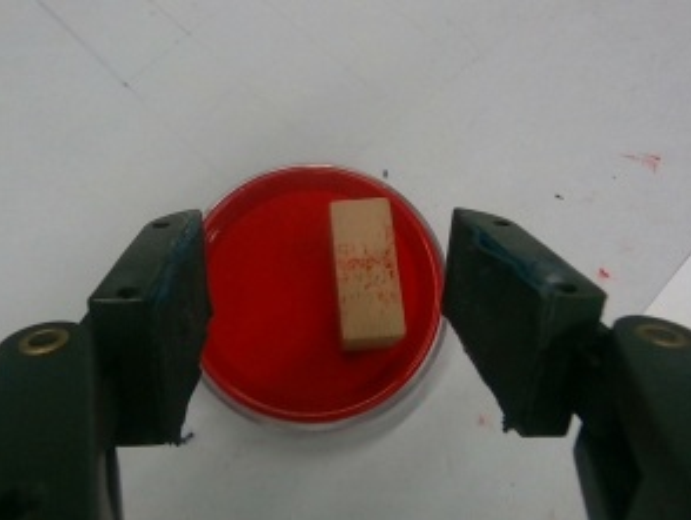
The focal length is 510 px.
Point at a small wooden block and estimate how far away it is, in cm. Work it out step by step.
Pixel: (367, 281)
Endpoints: (360, 201), (374, 346)
Span in pixels = sqrt((374 - 360)^2 + (346 - 201)^2) = 146 px
Physical span ≈ 3.7 cm
Distance from the camera = focal length * physical span / span in pixels = 510 * 3.7 / 146 = 12.9 cm
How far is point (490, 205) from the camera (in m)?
0.164
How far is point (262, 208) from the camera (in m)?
0.153
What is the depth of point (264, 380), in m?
0.141
